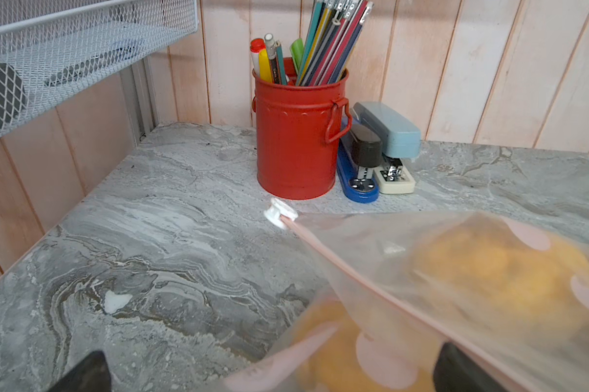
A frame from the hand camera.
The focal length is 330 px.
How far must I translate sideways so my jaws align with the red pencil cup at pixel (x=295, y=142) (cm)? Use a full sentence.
To be in line with the red pencil cup at pixel (x=295, y=142), the fingertips should slide 2.2 cm to the right.
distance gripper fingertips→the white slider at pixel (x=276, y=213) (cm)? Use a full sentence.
Measured from the fingertips, the white slider at pixel (x=276, y=213) is 23.1 cm away.
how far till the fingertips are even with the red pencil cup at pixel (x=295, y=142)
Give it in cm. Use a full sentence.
The along-axis distance from the fingertips to the red pencil cup at pixel (x=295, y=142) works out to 22.8 cm.
